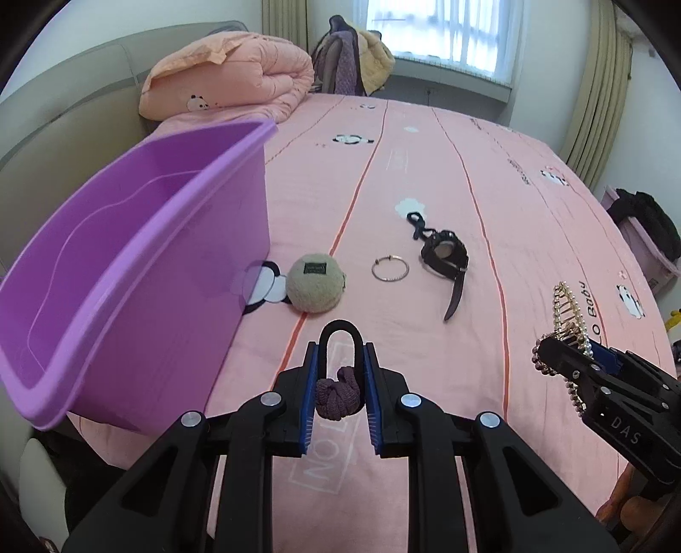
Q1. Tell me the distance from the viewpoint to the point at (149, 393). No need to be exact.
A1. I'd say 0.13 meters.

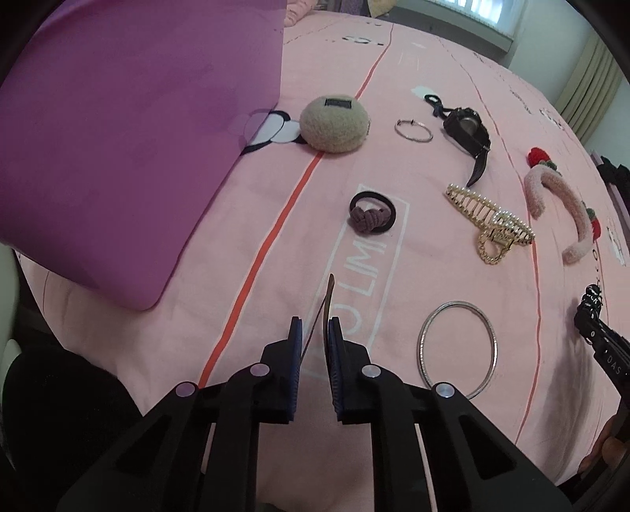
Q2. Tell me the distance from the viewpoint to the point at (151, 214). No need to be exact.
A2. I'd say 0.11 meters.

